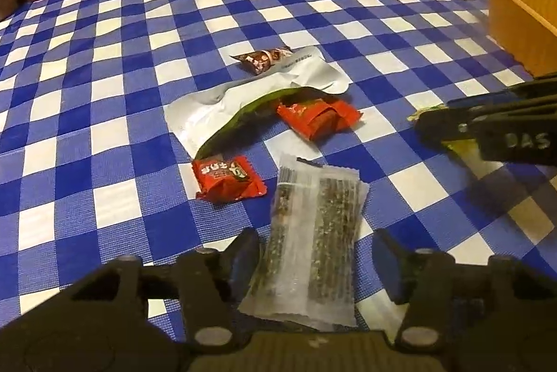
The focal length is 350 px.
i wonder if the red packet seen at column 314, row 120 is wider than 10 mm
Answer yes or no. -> yes
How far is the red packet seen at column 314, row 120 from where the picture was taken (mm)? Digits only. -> 208
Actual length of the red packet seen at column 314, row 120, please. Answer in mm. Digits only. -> 48
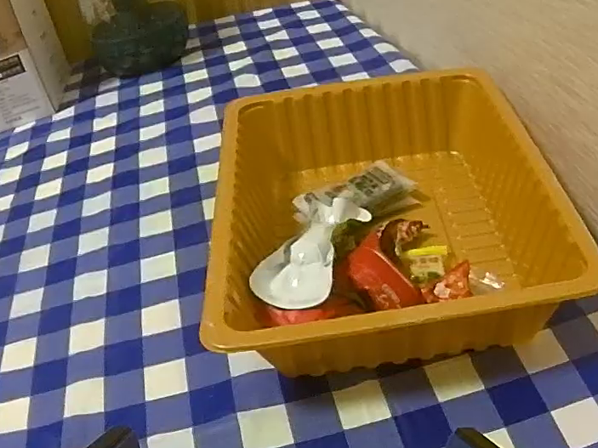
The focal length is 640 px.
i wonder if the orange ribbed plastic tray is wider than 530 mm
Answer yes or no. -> no
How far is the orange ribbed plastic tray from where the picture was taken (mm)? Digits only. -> 508
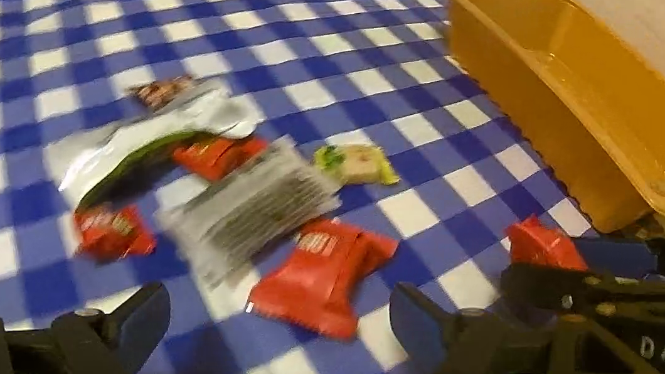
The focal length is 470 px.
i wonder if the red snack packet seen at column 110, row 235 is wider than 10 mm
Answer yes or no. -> yes
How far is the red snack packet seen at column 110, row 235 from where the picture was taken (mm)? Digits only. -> 208
